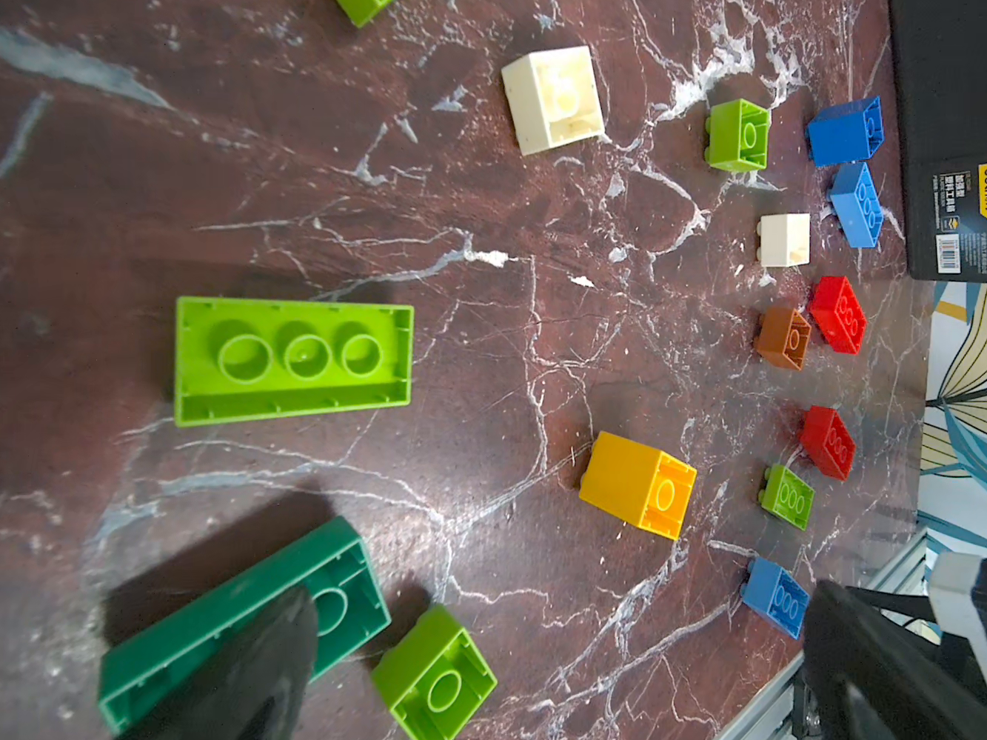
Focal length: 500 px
Which side of the frame, right or left, is free of the blue brick at (845, 130)? left
With the origin at the blue brick at (845, 130) and x increasing to the left in the image, is the lime green oblong brick at (435, 679)'s x coordinate positive or negative? positive
